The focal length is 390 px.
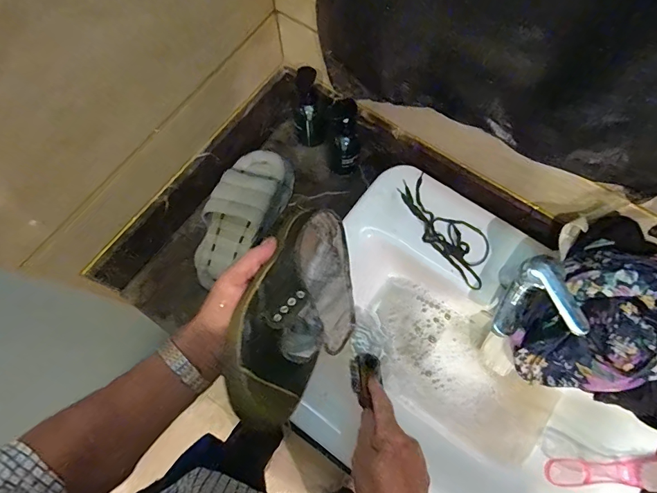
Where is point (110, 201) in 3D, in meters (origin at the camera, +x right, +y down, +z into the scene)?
(-0.345, -0.072, 0.622)

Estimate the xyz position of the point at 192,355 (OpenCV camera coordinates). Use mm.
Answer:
(-147, 118, 424)

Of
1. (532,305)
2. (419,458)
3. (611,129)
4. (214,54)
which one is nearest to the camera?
(611,129)

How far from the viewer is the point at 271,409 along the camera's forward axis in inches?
15.08

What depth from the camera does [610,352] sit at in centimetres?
47.1

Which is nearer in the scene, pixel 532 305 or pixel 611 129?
pixel 611 129

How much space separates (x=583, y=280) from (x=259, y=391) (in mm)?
414

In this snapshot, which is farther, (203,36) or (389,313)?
(389,313)

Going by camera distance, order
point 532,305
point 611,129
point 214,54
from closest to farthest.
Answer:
point 611,129, point 532,305, point 214,54

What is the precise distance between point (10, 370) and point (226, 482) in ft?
1.544

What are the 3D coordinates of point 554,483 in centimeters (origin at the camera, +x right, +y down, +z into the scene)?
(31.3, 32.9, 54.5)

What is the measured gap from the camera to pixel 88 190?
57.5 centimetres

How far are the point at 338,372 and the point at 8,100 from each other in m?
0.585

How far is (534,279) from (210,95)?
0.582m

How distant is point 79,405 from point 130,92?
0.409 meters

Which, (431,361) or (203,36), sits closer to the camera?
(203,36)

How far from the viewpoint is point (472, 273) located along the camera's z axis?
2.067ft

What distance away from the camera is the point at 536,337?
1.769ft

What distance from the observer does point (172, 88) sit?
23.48 inches

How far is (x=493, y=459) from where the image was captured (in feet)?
1.998

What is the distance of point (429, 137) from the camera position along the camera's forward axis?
0.726 m

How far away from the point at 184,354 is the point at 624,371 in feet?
1.654

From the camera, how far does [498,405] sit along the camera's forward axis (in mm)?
644
